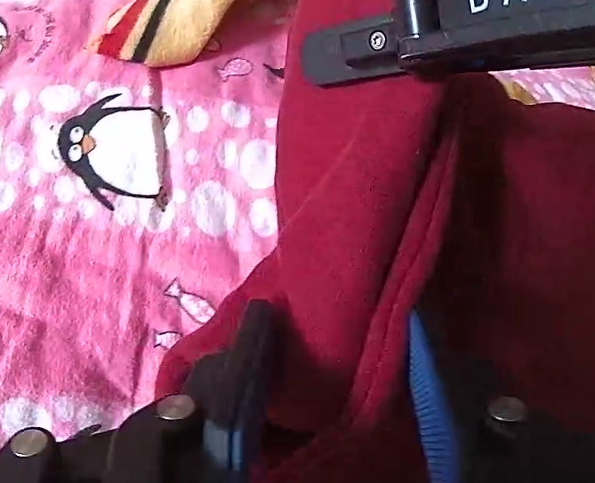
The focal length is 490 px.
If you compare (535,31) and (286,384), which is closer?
(535,31)

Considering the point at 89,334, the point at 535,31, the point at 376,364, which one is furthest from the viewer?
the point at 89,334

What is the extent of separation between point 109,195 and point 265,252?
0.230ft

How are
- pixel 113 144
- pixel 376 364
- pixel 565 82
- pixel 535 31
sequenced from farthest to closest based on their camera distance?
pixel 565 82 → pixel 113 144 → pixel 376 364 → pixel 535 31

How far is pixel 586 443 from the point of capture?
0.069 meters

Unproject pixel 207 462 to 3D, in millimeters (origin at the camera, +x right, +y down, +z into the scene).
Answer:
(-16, 37, 76)

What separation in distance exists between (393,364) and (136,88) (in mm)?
163

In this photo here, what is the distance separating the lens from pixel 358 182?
12.2 cm

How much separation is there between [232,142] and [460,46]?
0.470ft

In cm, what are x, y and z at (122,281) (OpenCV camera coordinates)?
(-7.0, 1.7, 18.8)

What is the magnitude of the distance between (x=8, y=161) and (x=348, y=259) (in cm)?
15.5

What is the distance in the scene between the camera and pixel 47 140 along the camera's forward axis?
0.189 metres

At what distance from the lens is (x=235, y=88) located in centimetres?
22.3

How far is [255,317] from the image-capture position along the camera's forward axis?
11.4 centimetres

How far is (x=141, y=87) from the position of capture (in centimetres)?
20.6

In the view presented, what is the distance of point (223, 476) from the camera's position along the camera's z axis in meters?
0.074

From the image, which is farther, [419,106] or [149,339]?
[149,339]

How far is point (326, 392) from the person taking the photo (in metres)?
0.118

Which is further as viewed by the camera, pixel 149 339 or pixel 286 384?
pixel 149 339

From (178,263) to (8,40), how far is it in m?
0.144

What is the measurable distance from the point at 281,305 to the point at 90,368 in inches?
3.61

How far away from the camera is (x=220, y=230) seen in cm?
20.6

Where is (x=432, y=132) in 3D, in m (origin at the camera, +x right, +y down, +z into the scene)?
(0.035, -0.028, 0.123)
